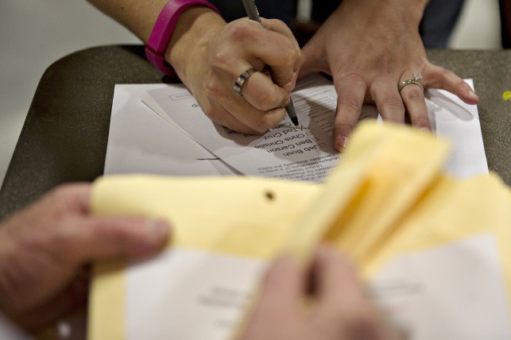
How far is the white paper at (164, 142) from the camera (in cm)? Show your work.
Opposite edges: (103, 172), (235, 172)
Actual span ~ 9.0 cm
Span in the image = 235 - 103 = 132 px
Focal length ~ 1490 px
Distance = focal length * actual span / span in the image = 1490 * 9.0 / 132 = 101.6 cm
